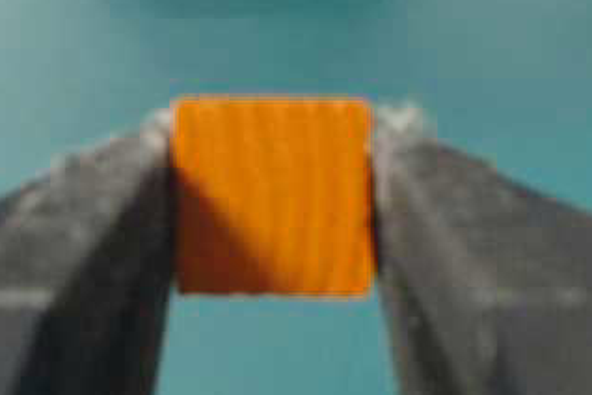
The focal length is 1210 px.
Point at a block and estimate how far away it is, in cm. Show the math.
Pixel: (272, 196)
Opposite edges: (272, 97), (272, 295)
Apparent span = 295 - 97 = 198 px
Physical span ≈ 2.4 cm
Depth = focal length · physical span / apparent span = 1210 · 2.4 / 198 = 14.7 cm
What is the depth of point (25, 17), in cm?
32.5
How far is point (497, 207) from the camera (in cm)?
10.8
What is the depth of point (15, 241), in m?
0.101
